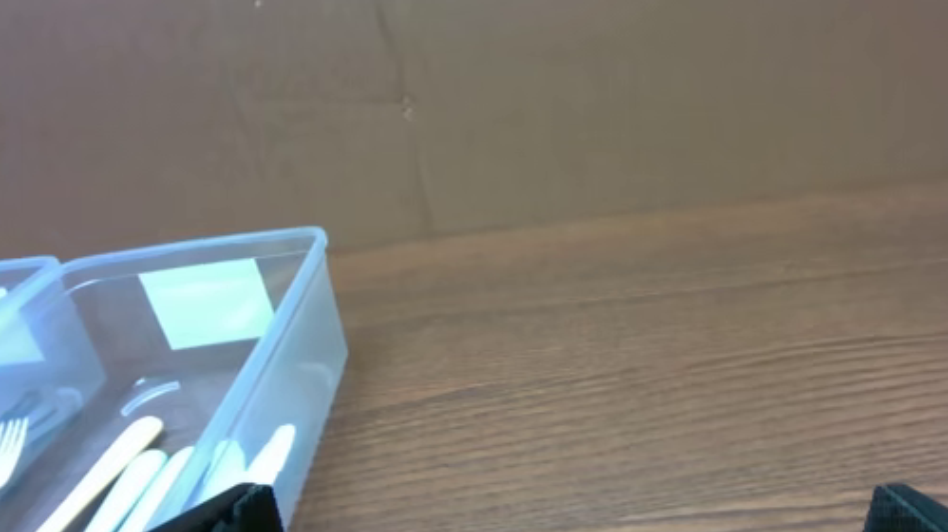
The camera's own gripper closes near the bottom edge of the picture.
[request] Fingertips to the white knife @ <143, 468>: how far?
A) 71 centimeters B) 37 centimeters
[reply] B
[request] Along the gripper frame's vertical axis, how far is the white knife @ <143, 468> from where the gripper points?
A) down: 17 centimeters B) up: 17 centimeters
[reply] A
